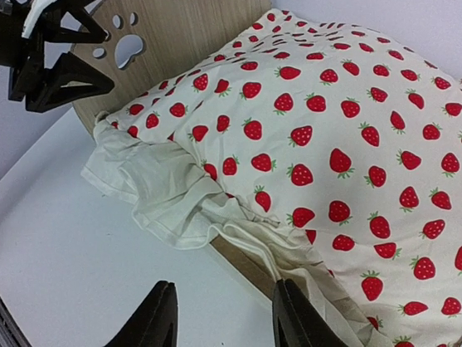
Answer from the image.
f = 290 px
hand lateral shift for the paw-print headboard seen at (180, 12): 61 millimeters left
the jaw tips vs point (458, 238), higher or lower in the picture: lower
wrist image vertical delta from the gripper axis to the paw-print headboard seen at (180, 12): 95 millimeters up
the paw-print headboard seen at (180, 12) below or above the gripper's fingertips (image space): above
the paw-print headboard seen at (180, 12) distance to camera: 364 millimeters
